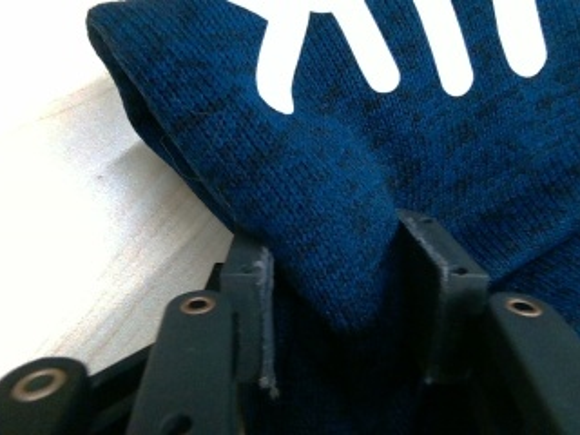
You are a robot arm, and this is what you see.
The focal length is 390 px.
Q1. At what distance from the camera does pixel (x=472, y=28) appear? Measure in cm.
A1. 10.9 centimeters

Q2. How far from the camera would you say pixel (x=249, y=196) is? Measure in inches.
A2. 3.2 inches

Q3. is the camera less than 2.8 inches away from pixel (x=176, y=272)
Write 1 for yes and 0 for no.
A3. 0

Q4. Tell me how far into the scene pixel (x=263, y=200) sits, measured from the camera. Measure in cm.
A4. 8.1 centimeters

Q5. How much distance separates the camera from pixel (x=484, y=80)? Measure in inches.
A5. 4.4 inches

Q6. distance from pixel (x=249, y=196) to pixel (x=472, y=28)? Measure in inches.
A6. 3.2 inches

